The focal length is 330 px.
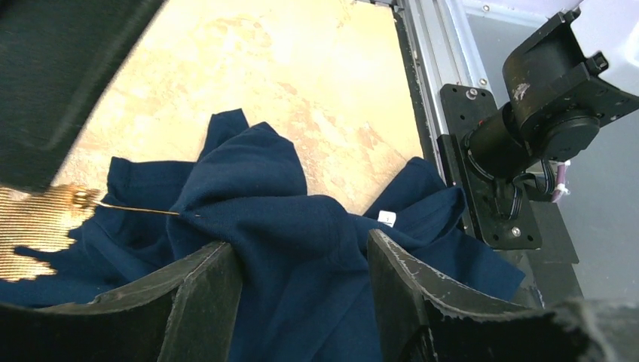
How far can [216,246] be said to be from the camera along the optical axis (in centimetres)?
11.5

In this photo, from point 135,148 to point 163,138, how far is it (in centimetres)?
2.4

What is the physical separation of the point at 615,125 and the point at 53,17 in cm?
59.6

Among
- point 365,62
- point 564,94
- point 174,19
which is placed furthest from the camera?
point 365,62

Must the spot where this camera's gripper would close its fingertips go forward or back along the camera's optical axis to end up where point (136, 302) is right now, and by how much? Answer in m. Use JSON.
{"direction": "back", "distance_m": 0.080}

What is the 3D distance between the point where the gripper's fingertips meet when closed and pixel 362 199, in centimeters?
16.2

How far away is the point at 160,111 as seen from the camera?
292mm

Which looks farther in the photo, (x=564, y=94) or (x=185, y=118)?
(x=185, y=118)

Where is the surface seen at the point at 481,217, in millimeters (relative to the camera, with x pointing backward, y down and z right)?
(-313, 34, 153)

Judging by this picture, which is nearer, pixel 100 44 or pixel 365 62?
pixel 100 44

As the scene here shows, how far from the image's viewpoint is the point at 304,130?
32.2 cm

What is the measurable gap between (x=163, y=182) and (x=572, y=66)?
317mm

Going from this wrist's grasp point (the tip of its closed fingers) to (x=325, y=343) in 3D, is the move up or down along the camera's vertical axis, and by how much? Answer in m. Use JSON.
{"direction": "down", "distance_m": 0.092}

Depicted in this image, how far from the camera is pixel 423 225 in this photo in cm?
28.0

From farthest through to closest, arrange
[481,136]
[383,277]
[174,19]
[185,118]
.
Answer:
[174,19] → [481,136] → [185,118] → [383,277]

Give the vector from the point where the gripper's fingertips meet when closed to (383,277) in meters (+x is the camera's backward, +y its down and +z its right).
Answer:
(0.037, 0.008, 0.028)

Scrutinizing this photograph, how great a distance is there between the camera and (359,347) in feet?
0.799

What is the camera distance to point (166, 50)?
0.323 m

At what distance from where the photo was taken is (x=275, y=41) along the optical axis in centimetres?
36.5

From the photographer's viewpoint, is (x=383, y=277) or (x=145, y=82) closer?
(x=383, y=277)

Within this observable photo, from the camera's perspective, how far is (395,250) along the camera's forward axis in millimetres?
113

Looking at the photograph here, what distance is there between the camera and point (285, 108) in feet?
1.076

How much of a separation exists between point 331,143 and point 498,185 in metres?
0.174

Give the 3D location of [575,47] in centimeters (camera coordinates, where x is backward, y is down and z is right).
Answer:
(-23.2, -9.7, 18.1)

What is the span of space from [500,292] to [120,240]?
29.5 centimetres

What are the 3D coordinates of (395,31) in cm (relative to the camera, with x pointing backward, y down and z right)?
(-43.0, -20.0, 9.5)
